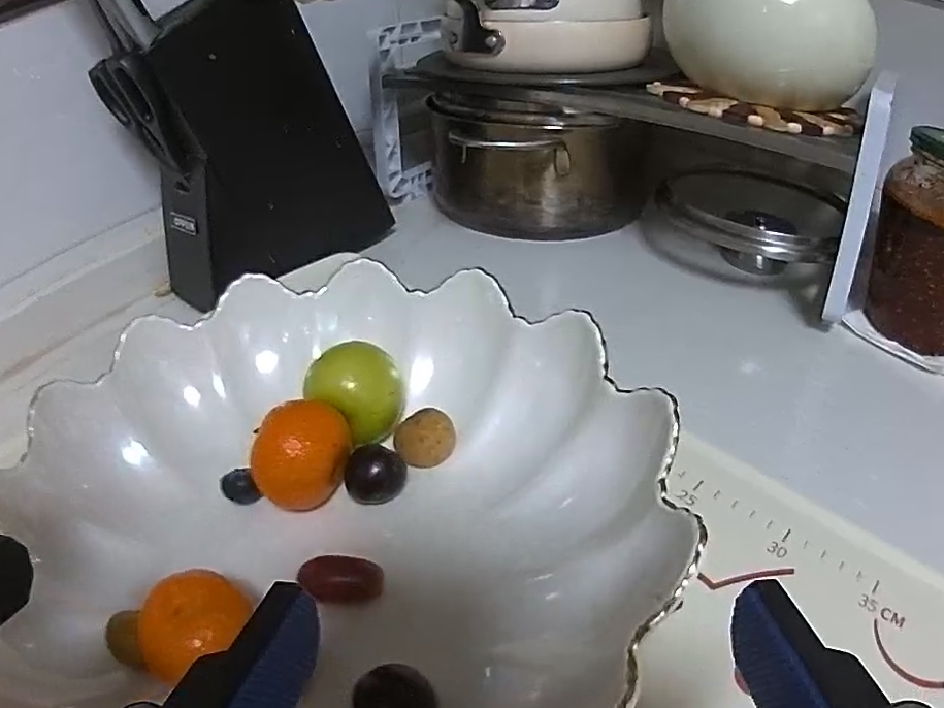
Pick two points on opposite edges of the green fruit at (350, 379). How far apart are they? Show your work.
Actual size ≈ 4.6 cm
Edges: (322, 353), (395, 422)
Size in the image = √((395 − 322)² + (422 − 353)²) = 100 px
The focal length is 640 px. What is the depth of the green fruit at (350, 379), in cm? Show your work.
Depth = focal length × actual size / size in the image = 640 × 4.6 / 100 = 29.4 cm
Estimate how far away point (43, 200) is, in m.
0.353
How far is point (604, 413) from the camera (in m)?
0.255
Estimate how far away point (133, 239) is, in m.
0.424
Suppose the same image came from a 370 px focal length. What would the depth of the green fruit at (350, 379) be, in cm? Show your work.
Depth = focal length × actual size / size in the image = 370 × 4.6 / 100 = 17.0 cm
